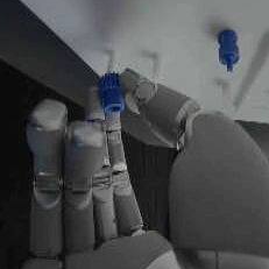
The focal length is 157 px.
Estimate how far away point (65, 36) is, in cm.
11.3
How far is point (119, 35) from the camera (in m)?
0.11
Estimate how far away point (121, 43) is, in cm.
11.9
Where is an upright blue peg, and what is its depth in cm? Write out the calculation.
Pixel: (227, 46)
Opposite edges: (226, 29), (230, 71)
Size in pixels = √((230 - 226)² + (71 - 29)²) = 42 px
Physical size ≈ 2.3 cm
Depth = focal length · physical size / size in pixels = 157 · 2.3 / 42 = 8.6 cm
